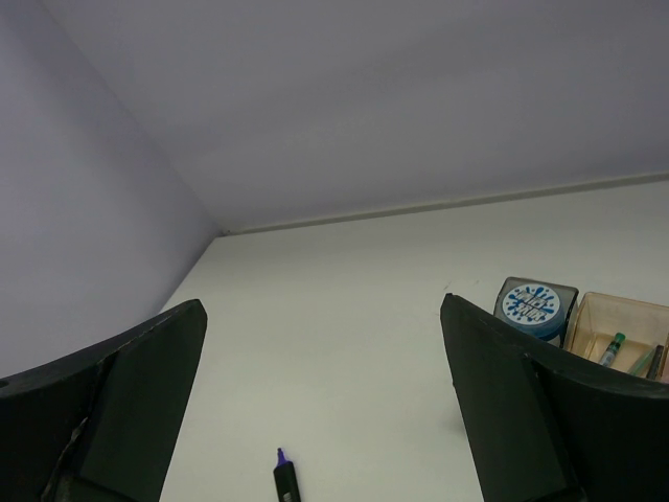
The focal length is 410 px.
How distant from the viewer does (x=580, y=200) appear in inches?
24.34

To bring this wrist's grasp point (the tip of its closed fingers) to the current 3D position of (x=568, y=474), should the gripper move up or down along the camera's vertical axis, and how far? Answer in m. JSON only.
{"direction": "down", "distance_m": 0.018}

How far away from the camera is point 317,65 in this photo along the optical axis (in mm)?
673

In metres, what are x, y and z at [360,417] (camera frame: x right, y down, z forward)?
(0.030, 0.207, 0.521)

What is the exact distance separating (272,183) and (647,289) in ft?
2.266

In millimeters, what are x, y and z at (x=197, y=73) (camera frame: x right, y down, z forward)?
(-258, -333, 758)

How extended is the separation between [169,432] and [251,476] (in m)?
0.477

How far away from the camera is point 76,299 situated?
78.1 centimetres

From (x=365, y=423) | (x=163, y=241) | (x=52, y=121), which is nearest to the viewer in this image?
(x=365, y=423)

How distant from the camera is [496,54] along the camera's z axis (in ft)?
1.876

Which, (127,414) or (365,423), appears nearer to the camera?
(127,414)

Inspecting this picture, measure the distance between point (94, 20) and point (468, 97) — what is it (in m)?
0.677

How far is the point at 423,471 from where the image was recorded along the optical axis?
44.1 centimetres

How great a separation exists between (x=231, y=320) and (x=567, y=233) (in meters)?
0.589

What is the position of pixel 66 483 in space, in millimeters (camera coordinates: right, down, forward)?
(-49, 42, 74)

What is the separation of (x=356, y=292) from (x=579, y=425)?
628 mm

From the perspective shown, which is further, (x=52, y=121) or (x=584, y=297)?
(x=52, y=121)

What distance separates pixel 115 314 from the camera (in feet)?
2.755

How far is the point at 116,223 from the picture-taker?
33.35 inches

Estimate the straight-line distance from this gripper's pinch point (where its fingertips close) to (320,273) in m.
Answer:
0.627

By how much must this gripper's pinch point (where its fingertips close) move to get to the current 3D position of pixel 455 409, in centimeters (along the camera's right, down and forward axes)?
(14.2, 16.0, 32.5)

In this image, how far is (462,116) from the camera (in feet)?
2.148

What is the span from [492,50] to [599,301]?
0.367 meters

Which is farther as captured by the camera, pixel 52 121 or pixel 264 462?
pixel 52 121

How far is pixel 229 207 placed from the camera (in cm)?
101.9

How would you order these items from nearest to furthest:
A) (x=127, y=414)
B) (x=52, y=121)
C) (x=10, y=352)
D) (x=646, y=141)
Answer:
(x=127, y=414)
(x=646, y=141)
(x=10, y=352)
(x=52, y=121)

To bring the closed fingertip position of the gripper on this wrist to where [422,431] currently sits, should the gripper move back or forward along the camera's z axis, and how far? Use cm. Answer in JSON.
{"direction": "forward", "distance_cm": 32.4}
